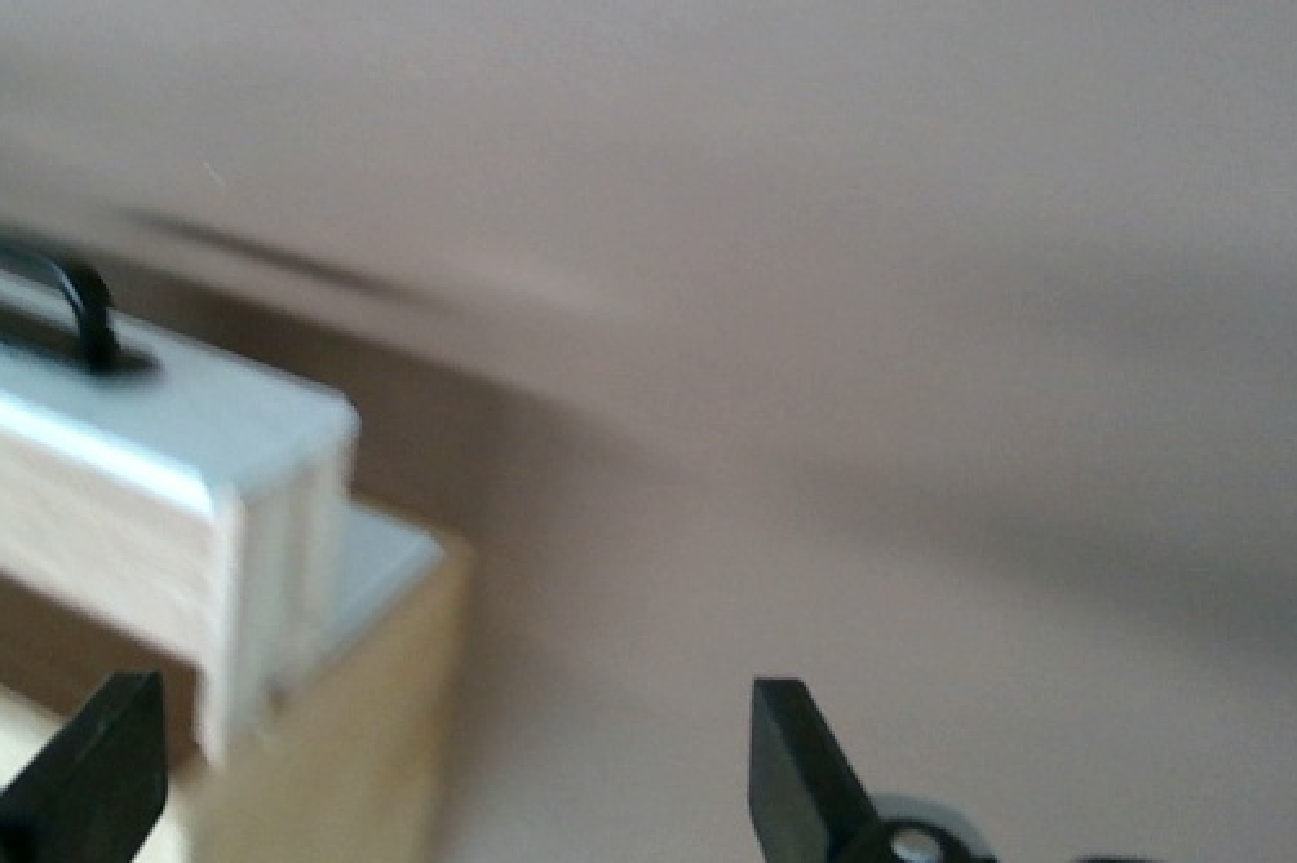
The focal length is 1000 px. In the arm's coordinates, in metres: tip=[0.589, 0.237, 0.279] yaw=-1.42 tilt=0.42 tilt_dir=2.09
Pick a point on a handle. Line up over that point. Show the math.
Handle: at (14, 254)
Going straight down, the gripper lands at: (754, 319)
Error right in the picture ≈ -0.231 m
Error up in the picture ≈ 0.039 m
Picture right, in the arm's axes = (cos(yaw), sin(yaw)) = (cos(-1.42), sin(-1.42)) = (0.150, -0.989)
Picture up, in the arm's axes = (-sin(yaw), cos(yaw)) = (0.989, 0.150)
Move = error right * picture right + error up * picture up = -0.231 * (0.150, -0.989) + 0.039 * (0.989, 0.150) = (0.004, 0.234) m
Goal = tip + move = (0.589, 0.237) + (0.004, 0.234) = (0.593, 0.471) m
Length of the move = sqrt(0.004^2 + 0.234^2) = 0.234 m
Lined up to begin with (within 0.02 m)? 0.234 >= 0.02, so no
